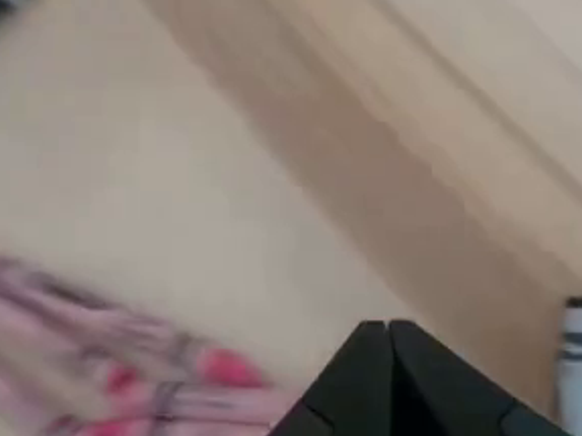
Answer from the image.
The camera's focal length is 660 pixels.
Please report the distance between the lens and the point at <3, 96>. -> 20.9 cm.
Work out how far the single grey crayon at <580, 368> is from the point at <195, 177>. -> 11.0 cm.
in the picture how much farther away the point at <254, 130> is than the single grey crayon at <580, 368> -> 3.8 cm.
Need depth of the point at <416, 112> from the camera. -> 17.2 cm.
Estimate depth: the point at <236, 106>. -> 18.7 cm.
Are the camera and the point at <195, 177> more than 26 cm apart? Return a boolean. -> False
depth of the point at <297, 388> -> 16.1 cm.
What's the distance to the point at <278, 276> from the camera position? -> 17.1 cm.
